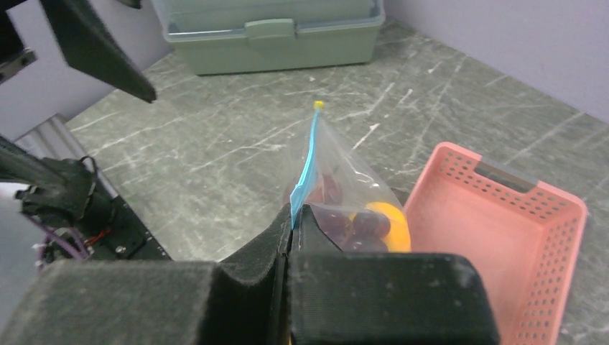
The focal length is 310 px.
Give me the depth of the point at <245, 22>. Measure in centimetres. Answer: 57.9 centimetres
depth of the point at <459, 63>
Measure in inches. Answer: 26.1 inches
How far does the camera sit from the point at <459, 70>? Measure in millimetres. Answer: 655 millimetres
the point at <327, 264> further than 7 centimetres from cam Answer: no
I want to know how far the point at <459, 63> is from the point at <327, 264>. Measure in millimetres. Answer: 745 millimetres
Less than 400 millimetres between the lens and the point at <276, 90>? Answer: no
